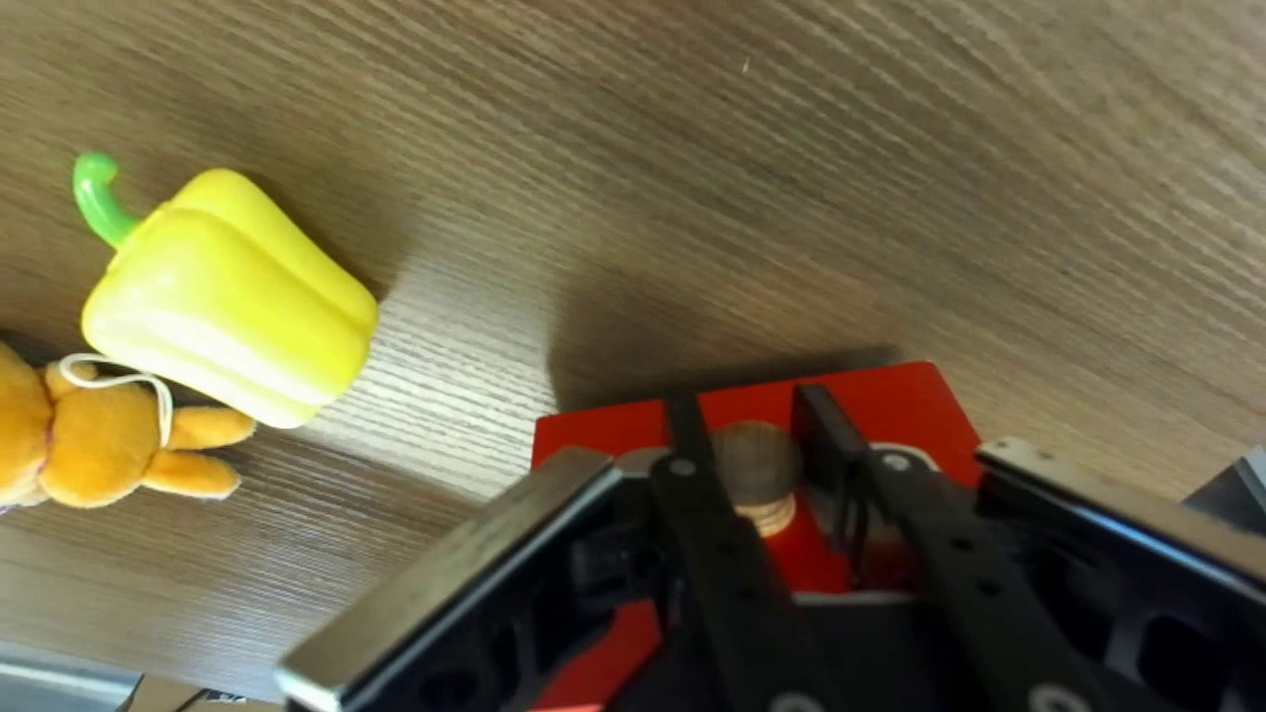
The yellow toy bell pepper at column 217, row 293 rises 48 mm from the work surface.
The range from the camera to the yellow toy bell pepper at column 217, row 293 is 163 mm.
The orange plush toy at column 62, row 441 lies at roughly 196 mm from the camera.
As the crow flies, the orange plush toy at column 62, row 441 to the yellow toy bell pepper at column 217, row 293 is 79 mm.
